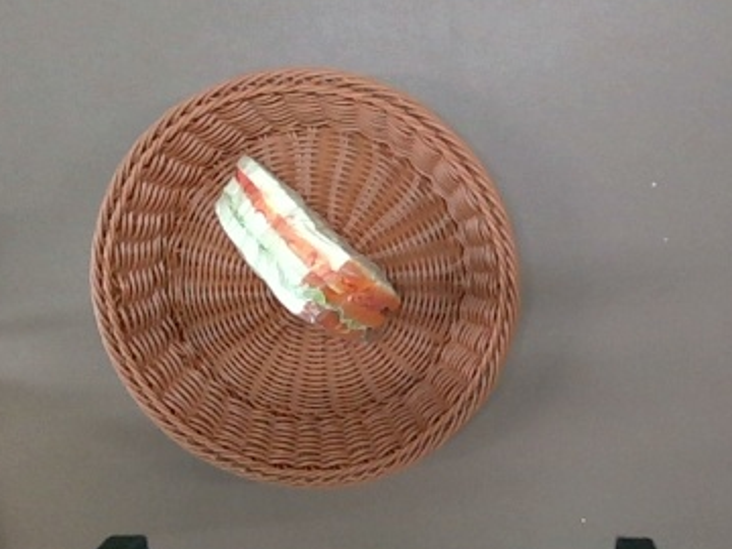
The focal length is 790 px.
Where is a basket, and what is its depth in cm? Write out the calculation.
Position in the image: (179, 371)
Opposite edges: (90, 277), (517, 277)
Size in pixels = 517 - 90 = 427 px
Physical size: about 29.2 cm
Distance = focal length * physical size / size in pixels = 790 * 29.2 / 427 = 54.0 cm
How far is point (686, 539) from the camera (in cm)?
64.6
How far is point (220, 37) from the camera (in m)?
0.558
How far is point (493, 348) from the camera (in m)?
0.549
